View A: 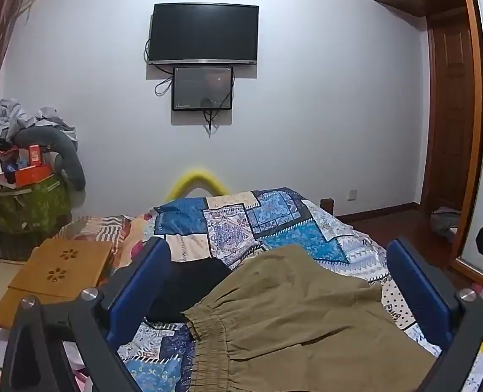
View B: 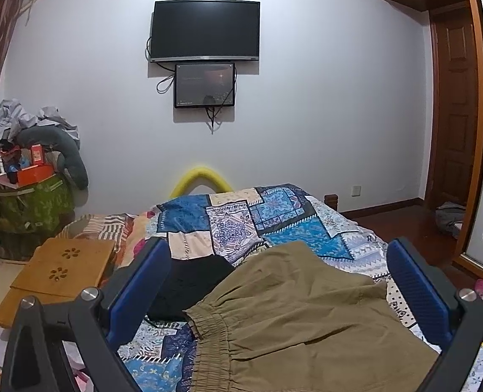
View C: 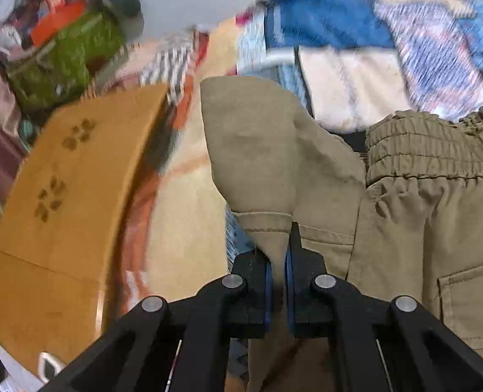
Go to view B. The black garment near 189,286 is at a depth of 2.2ft.
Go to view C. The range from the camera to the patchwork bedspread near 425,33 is 0.9ft.
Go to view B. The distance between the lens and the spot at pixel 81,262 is 2.5ft.
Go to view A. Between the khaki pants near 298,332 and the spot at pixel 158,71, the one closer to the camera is the khaki pants near 298,332.
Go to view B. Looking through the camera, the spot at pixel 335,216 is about 3.0ft away.
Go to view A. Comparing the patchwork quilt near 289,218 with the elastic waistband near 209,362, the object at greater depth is the patchwork quilt.
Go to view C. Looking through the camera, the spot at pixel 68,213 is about 1.0ft away.
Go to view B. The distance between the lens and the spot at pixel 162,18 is 4.5ft.
